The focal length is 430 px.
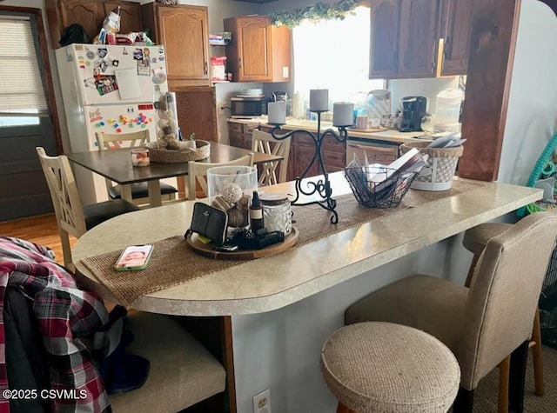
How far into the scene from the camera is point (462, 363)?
1.28 metres

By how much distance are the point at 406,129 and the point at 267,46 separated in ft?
7.47

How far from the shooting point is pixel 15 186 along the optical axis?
450 cm

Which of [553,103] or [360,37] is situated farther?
[360,37]

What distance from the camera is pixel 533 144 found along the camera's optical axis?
2.17 m

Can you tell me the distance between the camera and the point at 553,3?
241 cm

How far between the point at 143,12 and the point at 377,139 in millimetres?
2893

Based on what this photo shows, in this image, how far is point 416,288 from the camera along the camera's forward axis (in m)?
1.57

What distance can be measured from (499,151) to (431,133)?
176cm

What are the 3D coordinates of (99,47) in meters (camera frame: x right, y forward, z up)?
(-1.59, 3.81, 1.42)

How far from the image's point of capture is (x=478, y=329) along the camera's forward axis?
1229 millimetres

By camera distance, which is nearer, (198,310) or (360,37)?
(198,310)

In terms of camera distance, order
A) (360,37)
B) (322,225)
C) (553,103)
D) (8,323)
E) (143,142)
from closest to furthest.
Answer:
(8,323) → (322,225) → (553,103) → (143,142) → (360,37)

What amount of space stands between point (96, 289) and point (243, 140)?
445 centimetres

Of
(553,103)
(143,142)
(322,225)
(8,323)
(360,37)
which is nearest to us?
(8,323)

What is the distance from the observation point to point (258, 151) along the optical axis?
365cm

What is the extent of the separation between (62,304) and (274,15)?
15.8 feet

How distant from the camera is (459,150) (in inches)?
67.9

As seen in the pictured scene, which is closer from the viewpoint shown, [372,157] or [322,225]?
[322,225]

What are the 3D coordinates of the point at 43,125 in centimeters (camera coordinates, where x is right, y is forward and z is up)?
(-248, 452, 85)

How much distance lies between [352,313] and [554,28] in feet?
5.63

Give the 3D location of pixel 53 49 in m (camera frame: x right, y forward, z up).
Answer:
(-2.28, 4.35, 1.60)

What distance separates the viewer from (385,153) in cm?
359
